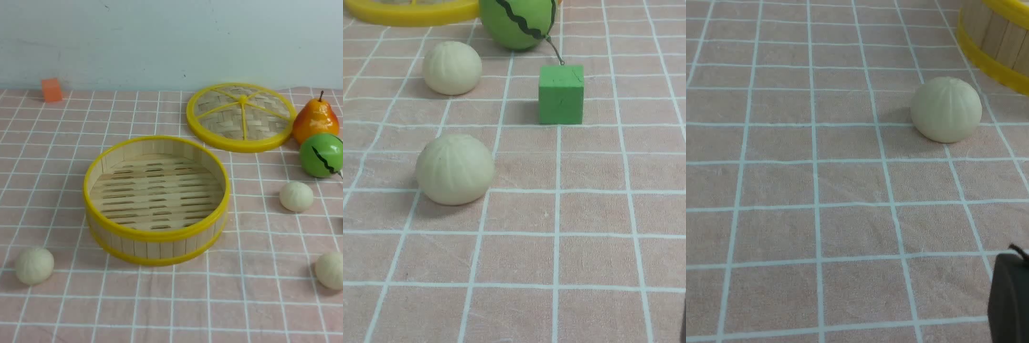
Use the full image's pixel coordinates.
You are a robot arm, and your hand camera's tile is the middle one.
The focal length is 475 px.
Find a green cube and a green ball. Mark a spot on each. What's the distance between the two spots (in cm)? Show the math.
Green cube: at (561, 94), depth ≈ 38.1 cm
Green ball: at (517, 21), depth ≈ 45.1 cm
Gap in the image plane ≈ 9.1 cm
Depth gap = 45.1 − 38.1 = 7.0 cm
Distance = √(gap in the image plane² + depth gap²) = √(9.1² + 7.0²) = 11.5 cm
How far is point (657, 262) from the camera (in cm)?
28.6
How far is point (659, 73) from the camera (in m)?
0.45
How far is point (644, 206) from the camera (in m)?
0.32
